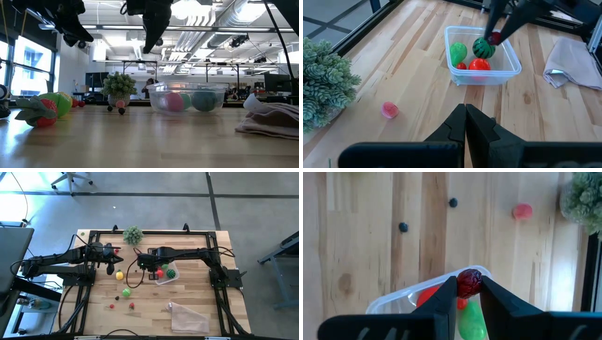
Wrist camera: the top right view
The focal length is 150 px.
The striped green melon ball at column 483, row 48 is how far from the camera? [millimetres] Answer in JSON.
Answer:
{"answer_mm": 391}
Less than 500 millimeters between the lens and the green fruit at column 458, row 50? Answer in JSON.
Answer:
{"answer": true}
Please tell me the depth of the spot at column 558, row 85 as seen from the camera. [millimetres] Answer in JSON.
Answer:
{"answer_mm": 413}
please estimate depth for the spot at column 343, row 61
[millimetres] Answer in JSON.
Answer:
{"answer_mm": 239}
